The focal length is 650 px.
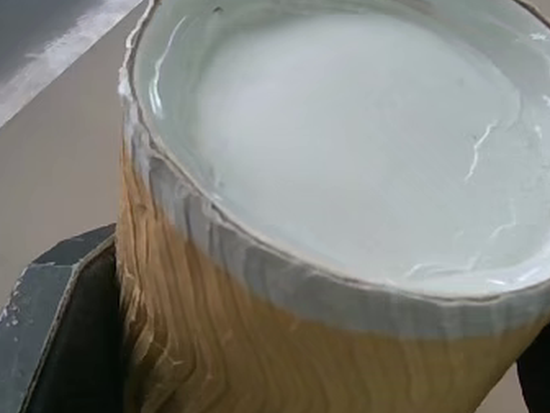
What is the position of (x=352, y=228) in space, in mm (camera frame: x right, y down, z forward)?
(8, 2, 66)

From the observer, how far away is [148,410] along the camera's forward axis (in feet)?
0.252

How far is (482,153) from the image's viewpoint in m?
0.078

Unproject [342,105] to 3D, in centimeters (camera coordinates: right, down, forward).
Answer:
(0.8, -1.2, 7.8)

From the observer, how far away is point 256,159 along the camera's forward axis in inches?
2.71

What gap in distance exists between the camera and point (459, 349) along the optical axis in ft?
0.206

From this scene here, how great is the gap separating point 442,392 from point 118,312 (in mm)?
38

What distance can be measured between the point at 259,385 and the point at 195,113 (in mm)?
30

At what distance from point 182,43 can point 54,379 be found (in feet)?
0.129

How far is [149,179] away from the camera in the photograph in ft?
0.204

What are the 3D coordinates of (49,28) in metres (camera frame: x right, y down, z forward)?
(-0.071, -0.056, 0.202)

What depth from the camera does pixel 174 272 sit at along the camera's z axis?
0.208ft

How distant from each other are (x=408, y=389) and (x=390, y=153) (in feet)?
0.087

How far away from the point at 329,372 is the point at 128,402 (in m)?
0.031

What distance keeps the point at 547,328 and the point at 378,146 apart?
0.034 m

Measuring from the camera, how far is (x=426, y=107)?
0.265 feet

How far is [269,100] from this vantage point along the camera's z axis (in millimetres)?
76

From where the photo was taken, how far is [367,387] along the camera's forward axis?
2.50 inches
